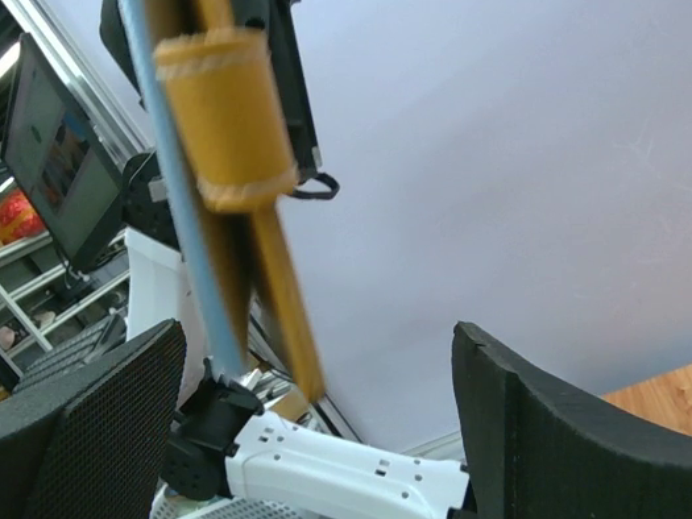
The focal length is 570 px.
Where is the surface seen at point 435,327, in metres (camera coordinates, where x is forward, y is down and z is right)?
(0.729, 0.087, 0.115)

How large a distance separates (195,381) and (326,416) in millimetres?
340

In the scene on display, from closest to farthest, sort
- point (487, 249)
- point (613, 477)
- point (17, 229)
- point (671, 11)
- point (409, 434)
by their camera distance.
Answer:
1. point (613, 477)
2. point (671, 11)
3. point (487, 249)
4. point (409, 434)
5. point (17, 229)

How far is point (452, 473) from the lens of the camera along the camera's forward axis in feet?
1.43

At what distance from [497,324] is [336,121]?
0.32 metres

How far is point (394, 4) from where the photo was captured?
60.0 centimetres

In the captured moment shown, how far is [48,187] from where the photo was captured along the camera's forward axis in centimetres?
72.5

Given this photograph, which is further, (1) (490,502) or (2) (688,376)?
(2) (688,376)

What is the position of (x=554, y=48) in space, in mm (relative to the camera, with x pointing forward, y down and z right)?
(579, -216, 212)

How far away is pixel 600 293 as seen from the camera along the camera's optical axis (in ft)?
2.17

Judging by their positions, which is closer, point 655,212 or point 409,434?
point 655,212

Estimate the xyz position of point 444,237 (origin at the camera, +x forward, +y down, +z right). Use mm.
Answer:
(681, -26, 118)

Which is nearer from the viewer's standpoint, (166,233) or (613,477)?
(613,477)

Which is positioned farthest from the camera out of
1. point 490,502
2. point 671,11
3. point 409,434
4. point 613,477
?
point 409,434

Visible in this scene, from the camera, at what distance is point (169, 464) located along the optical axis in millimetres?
470

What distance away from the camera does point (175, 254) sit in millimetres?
375

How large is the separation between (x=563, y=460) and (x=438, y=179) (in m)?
0.60

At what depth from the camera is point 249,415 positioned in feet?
1.65

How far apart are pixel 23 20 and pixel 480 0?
21.26 inches

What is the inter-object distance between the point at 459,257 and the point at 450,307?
0.224 ft

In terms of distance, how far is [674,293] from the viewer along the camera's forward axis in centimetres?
63.9

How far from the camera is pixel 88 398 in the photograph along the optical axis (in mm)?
94

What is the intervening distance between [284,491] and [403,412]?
356mm
